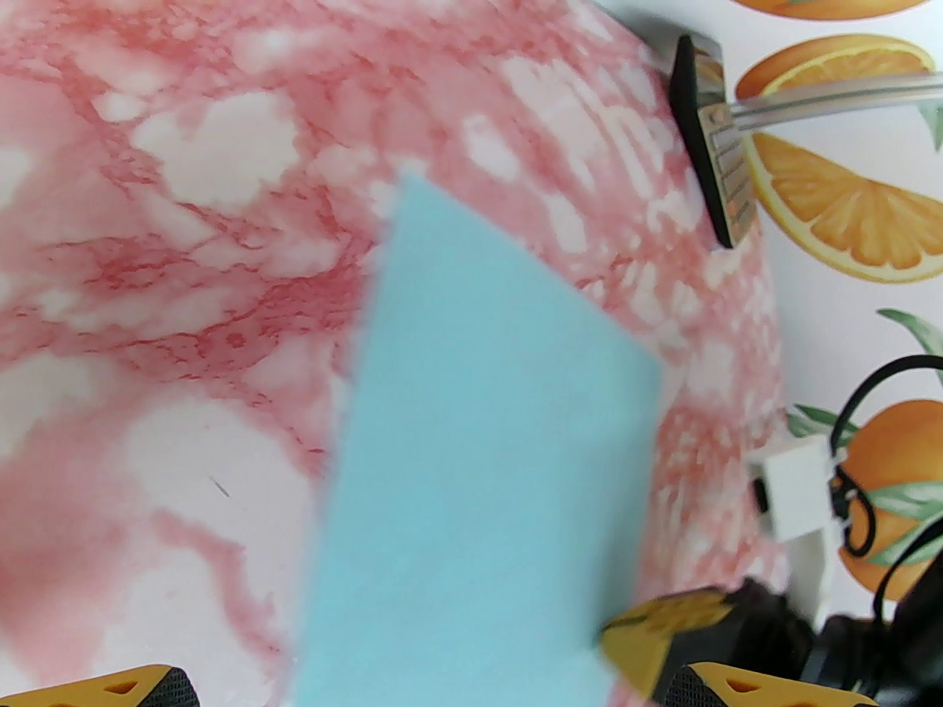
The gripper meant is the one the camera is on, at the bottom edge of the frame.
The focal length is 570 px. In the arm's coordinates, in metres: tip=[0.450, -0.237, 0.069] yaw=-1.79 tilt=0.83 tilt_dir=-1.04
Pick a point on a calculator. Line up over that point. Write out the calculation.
Calculator: at (708, 141)
Where the gripper would land: (244, 609)
Gap right in the image ≈ 0.328 m
Gap up in the image ≈ 0.283 m
Image right, in the arm's axes = (cos(yaw), sin(yaw)) = (cos(-1.79), sin(-1.79)) = (-0.217, -0.976)
Image up, in the arm's axes = (-sin(yaw), cos(yaw)) = (0.976, -0.217)
Move = gap right × image right + gap up × image up = 0.328 × (-0.217, -0.976) + 0.283 × (0.976, -0.217) = (0.205, -0.382) m
Target = tip + move = (0.450, -0.237) + (0.205, -0.382) = (0.655, -0.619) m
Distance to move = √(0.205² + (-0.382)²) = 0.434 m
Lined up before moving (within 0.02 m)? 0.434 ≥ 0.02, so no
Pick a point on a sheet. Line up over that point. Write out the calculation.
Sheet: at (474, 533)
Where the gripper would land: (244, 609)
Gap right in the image ≈ 0.087 m
Gap up in the image ≈ 0.014 m
Image right, in the arm's axes = (cos(yaw), sin(yaw)) = (cos(-1.79), sin(-1.79)) = (-0.217, -0.976)
Image up, in the arm's axes = (-sin(yaw), cos(yaw)) = (0.976, -0.217)
Move = gap right × image right + gap up × image up = 0.087 × (-0.217, -0.976) + 0.014 × (0.976, -0.217) = (-0.005, -0.088) m
Target = tip + move = (0.450, -0.237) + (-0.005, -0.088) = (0.445, -0.325) m
Distance to move = √((-0.005)² + (-0.088)²) = 0.088 m
Lined up before moving (within 0.02 m)? 0.088 ≥ 0.02, so no
